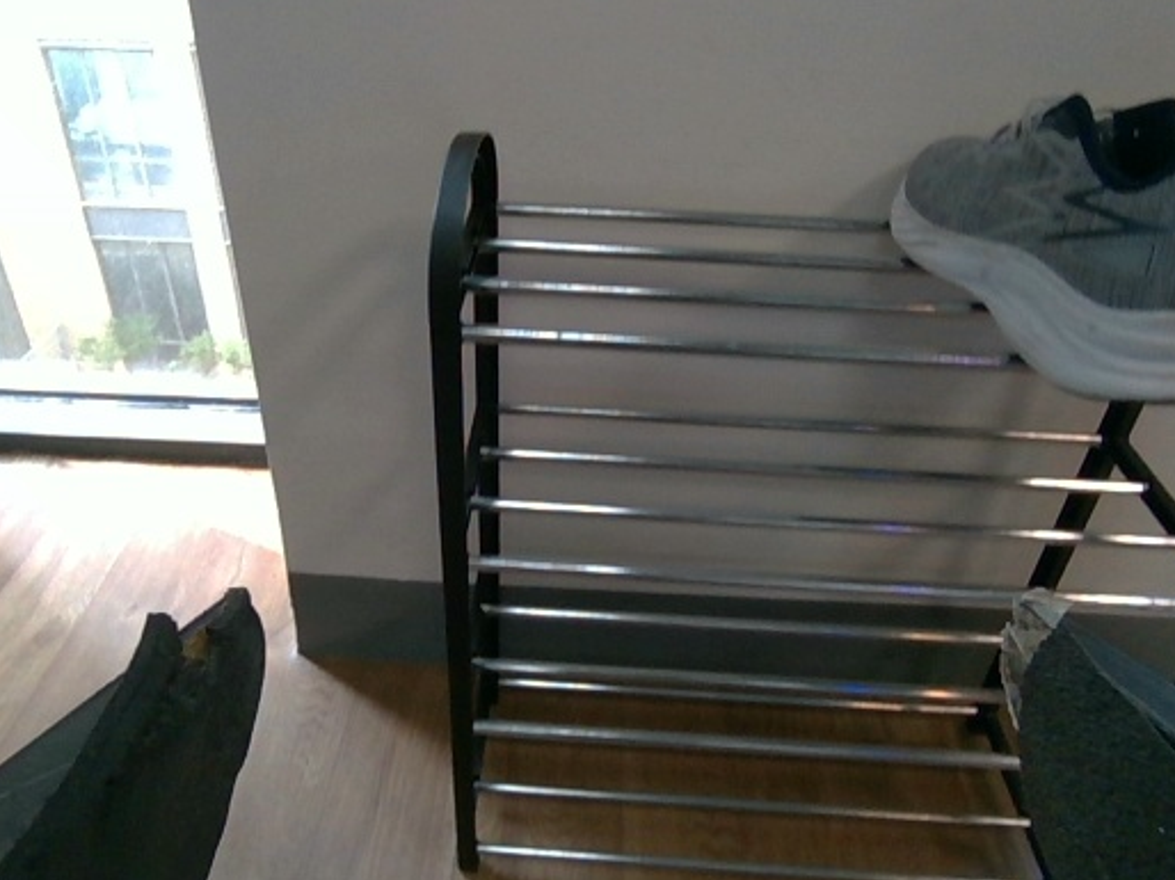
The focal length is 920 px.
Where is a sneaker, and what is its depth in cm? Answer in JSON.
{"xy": [1100, 264], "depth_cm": 35.4}
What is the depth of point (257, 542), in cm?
97.7
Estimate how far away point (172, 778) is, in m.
0.080
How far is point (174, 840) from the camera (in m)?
0.081
